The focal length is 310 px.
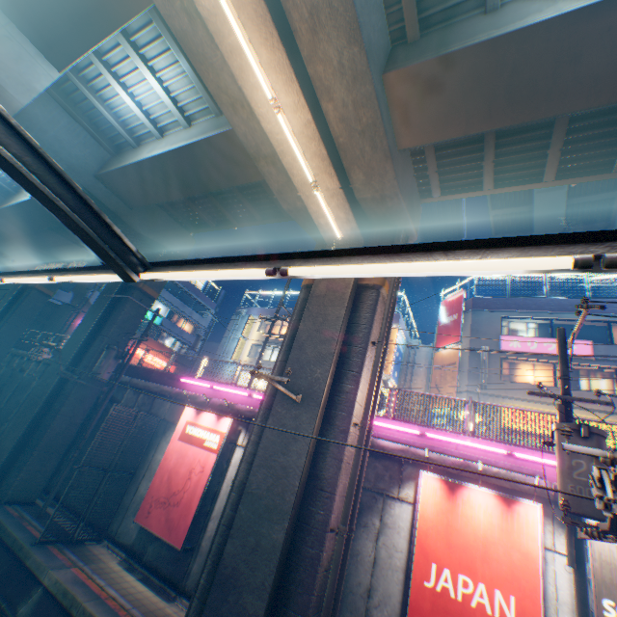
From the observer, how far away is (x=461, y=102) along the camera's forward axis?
7.82 meters

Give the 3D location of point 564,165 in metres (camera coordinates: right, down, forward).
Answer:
(8.32, -4.65, 10.02)

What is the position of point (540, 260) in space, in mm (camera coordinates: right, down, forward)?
(1461, -301, 1944)

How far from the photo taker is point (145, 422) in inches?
536

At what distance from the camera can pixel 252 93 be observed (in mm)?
7664

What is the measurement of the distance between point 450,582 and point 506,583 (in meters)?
1.17

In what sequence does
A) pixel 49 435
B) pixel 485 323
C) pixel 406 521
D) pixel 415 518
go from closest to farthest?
pixel 415 518 < pixel 406 521 < pixel 49 435 < pixel 485 323

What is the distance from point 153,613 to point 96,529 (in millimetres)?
5809

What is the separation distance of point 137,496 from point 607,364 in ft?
81.3

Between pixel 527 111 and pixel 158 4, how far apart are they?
359 inches

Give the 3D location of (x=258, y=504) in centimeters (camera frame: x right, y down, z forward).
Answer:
(-127, 502, 789)

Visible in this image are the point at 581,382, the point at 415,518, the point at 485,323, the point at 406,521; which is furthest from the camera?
the point at 485,323

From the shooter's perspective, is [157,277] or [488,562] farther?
[488,562]

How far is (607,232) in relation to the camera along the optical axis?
1859 millimetres

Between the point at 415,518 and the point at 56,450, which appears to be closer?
the point at 415,518

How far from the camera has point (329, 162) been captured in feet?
28.6

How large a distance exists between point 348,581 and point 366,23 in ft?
45.6

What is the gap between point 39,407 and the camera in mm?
14391

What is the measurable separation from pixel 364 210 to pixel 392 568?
10792 mm

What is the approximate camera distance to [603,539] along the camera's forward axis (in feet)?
15.8

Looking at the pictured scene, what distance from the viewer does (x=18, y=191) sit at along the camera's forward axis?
21.2 meters

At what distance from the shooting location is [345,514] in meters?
7.64

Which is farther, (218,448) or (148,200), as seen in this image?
(148,200)
